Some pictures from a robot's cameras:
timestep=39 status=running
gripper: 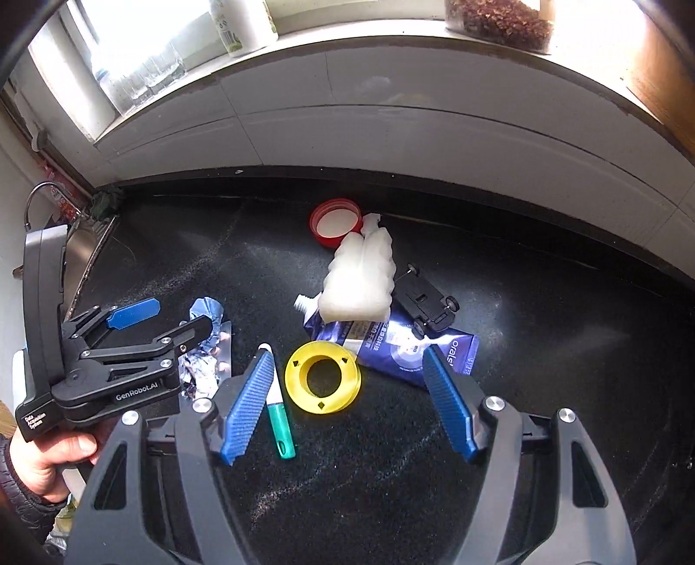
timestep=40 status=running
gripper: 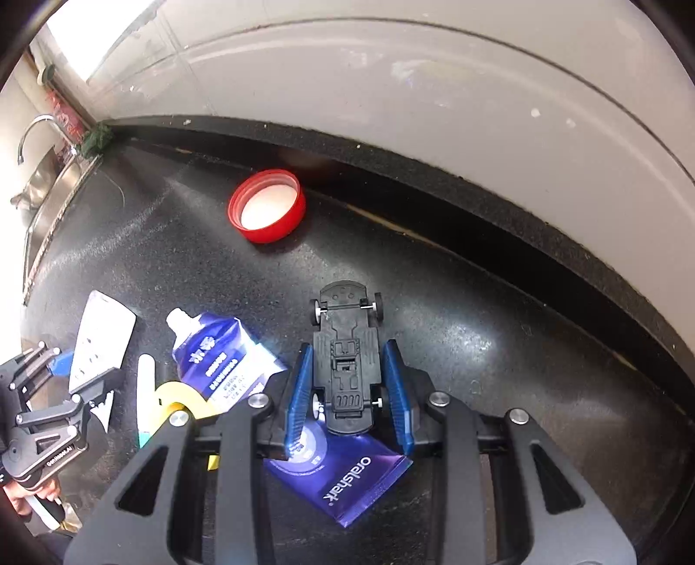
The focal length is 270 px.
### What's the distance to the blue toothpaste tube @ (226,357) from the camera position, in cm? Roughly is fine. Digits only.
13

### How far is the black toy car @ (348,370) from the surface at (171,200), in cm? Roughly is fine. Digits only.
22

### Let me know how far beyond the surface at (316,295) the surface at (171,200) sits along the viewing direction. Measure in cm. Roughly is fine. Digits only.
5

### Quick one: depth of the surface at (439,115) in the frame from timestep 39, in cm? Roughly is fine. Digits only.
16

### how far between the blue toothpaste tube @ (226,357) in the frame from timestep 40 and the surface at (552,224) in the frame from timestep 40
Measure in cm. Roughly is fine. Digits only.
18

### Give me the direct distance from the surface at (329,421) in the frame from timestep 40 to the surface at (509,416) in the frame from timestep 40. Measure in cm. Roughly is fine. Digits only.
7

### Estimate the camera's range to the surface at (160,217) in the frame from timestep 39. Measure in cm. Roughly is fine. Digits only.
36

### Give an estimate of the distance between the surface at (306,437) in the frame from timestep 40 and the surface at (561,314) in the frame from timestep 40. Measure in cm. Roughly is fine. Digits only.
16

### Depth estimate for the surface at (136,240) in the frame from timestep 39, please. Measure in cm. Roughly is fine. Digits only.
35

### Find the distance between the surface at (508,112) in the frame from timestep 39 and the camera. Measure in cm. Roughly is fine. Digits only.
13

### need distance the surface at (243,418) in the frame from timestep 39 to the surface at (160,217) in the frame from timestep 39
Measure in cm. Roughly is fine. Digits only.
43

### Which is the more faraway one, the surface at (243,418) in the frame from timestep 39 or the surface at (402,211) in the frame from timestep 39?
surface at (402,211) in the frame from timestep 39

